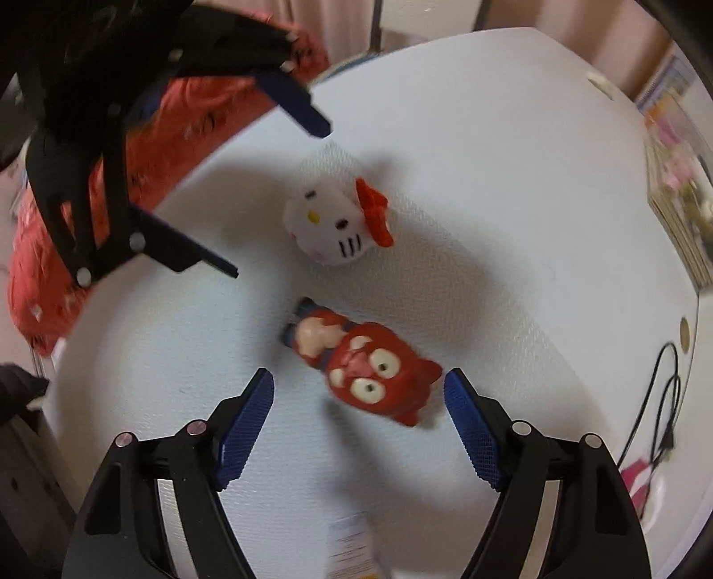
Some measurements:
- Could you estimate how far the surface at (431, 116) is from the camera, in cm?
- 19.6 centimetres.
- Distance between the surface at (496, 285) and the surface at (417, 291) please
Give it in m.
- 0.055 metres.
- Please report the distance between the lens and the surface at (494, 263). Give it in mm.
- 166 millimetres.
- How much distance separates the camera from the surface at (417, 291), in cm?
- 16.1 centimetres.
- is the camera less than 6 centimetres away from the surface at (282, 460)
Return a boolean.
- False
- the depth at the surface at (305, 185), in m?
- 0.178 metres.
